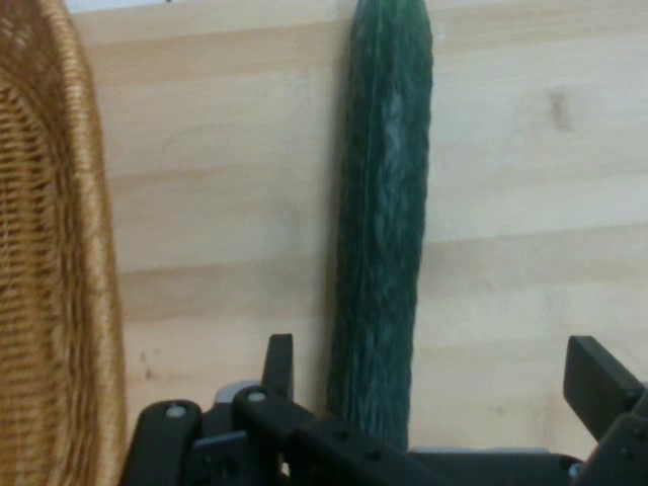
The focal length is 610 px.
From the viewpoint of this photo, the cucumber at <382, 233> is 25.9 cm away.
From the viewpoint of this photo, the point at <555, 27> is 31.2 cm away.
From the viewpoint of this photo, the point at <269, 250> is 29.4 cm away.
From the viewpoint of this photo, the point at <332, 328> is 28.5 cm away.
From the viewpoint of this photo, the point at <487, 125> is 30.2 cm away.
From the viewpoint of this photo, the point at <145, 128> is 30.8 cm away.
